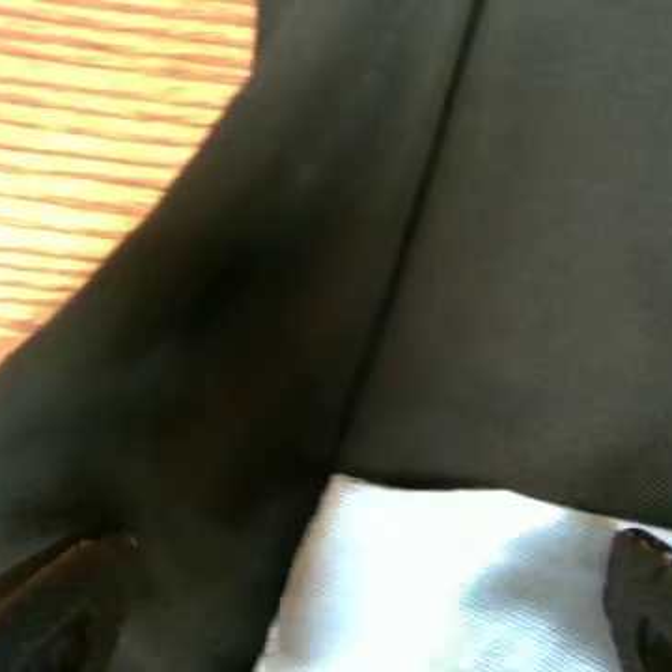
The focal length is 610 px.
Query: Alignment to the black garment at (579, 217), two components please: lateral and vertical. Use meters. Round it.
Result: Slide 0.04 m to the right and 0.04 m up.
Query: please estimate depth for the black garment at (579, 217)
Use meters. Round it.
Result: I'd say 0.11 m.
